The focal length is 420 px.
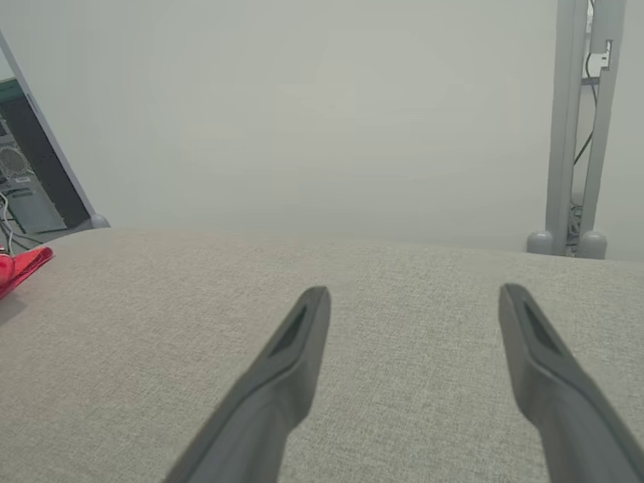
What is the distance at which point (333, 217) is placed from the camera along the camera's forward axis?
78.1 centimetres

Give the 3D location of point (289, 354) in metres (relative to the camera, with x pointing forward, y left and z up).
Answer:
(0.086, 0.006, -0.023)

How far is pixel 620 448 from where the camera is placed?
0.054 meters

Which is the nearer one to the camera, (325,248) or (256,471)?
(256,471)

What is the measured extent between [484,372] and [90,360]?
11.09 inches

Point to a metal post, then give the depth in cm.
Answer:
(580, 92), 49.9 cm

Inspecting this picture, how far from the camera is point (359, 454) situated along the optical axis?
0.691 feet

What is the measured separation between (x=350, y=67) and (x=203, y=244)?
12.98 inches

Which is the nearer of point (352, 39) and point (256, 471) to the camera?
point (256, 471)

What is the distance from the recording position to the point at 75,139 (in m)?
0.985

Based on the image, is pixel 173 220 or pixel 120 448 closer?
pixel 120 448

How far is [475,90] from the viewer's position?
1.824ft

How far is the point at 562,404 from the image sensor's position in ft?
0.209

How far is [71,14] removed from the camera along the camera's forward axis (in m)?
0.812

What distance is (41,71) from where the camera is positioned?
36.24 inches

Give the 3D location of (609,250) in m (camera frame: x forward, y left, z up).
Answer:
(0.574, -0.438, -0.012)

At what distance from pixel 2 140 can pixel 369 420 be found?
5.568ft

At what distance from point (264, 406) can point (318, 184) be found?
696mm
